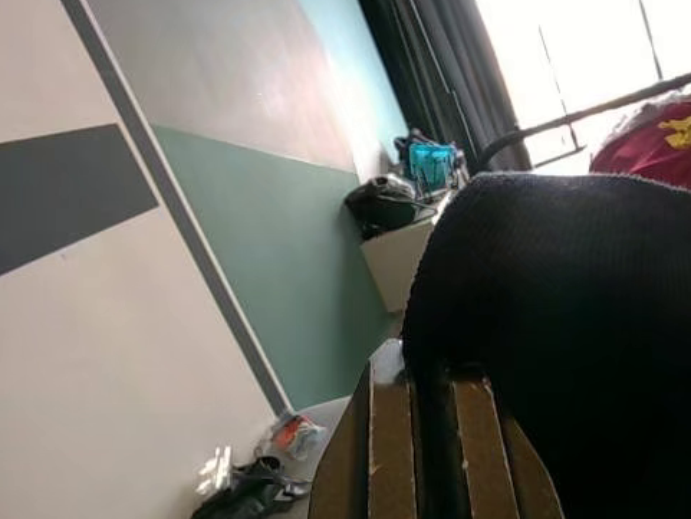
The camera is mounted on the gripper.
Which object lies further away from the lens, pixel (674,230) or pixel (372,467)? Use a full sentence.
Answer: Of pixel (674,230) and pixel (372,467), the one farther from the camera is pixel (674,230).
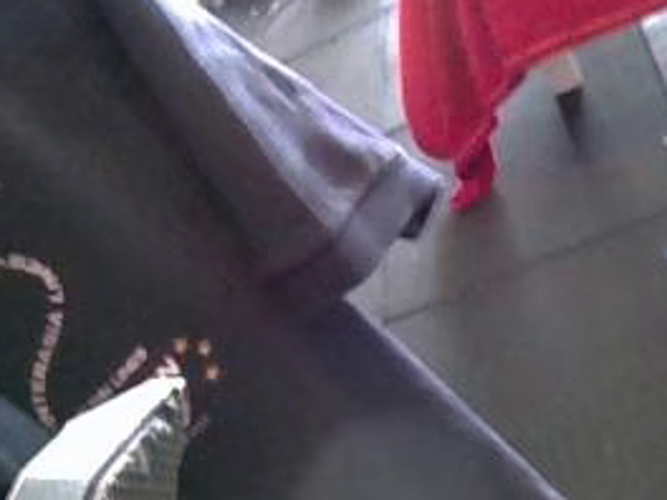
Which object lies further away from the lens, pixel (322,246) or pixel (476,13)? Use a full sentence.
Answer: Of pixel (322,246) and pixel (476,13), the one farther from the camera is pixel (476,13).
